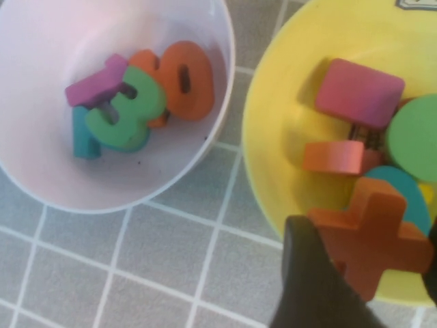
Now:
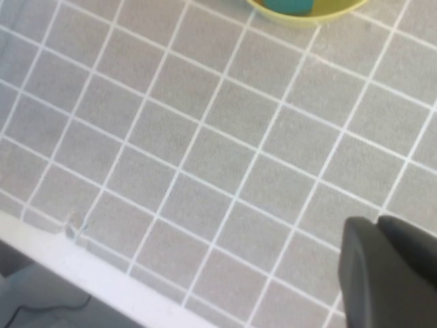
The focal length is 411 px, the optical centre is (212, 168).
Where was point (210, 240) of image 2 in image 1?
out of view
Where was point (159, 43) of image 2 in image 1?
[183, 289]
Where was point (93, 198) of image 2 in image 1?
out of view
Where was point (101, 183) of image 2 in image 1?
out of view
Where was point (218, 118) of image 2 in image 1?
out of view
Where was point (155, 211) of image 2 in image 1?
out of view
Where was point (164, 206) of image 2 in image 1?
out of view
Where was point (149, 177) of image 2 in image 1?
out of view
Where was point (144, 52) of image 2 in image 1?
[163, 305]
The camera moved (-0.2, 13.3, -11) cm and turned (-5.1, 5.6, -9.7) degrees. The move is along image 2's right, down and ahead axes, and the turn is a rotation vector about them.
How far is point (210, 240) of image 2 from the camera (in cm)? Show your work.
Same point in image 1: out of view, so can't triangulate
Depth by eye ~ 31.0 cm
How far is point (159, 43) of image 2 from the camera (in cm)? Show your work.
Same point in image 1: (183, 289)
Lens distortion: small
Without the rotation = (183, 289) rotated by (5.1, -5.6, 9.7) degrees = (127, 242)
Disparity in y = 242 - 43 = 199 px
Pixels from centre = 242 - 168 = 74 px
Depth = (focal length * move down - pixels from centre * move ahead) / disparity = (411 * 13.3 - 74 * (-11)) / 199 = (5466.3 - (-814)) / 199 = 6280.3 / 199 = 31.6 cm
